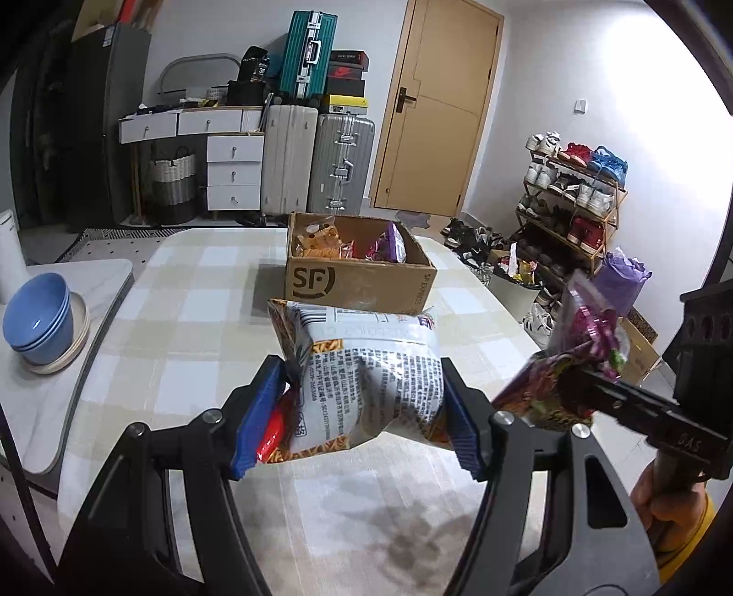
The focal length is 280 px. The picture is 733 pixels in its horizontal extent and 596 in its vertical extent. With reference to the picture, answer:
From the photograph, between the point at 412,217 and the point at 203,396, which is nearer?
the point at 203,396

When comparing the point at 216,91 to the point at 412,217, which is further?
the point at 412,217

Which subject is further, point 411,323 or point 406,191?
point 406,191

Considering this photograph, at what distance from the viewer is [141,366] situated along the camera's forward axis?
28.6 cm

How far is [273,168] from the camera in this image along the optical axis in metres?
1.94

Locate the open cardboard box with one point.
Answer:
(358, 279)

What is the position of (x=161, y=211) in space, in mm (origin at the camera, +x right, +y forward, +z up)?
(-1572, 1753, 594)

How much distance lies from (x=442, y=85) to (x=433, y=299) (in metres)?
2.95

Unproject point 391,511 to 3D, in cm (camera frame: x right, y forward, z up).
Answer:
(3.0, 21.2, -22.4)

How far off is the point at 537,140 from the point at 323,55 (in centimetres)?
182.1

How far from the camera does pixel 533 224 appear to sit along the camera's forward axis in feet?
6.86

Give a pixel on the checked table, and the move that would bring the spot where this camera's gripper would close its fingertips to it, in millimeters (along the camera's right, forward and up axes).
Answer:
(192, 331), offset (-254, 234, -33)

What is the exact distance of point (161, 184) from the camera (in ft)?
5.33

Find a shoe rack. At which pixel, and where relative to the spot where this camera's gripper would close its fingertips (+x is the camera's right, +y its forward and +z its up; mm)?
(568, 201), offset (1539, 1459, 663)

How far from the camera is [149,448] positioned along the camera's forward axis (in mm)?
53

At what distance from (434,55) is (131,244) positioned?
328.1 cm

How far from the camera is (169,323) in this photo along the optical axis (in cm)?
36.5

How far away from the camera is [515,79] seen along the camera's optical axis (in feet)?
7.18

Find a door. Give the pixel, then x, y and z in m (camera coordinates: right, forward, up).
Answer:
(440, 115), at (0.879, 2.591, 1.884)

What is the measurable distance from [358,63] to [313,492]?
8.212 ft

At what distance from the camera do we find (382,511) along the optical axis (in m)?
0.21
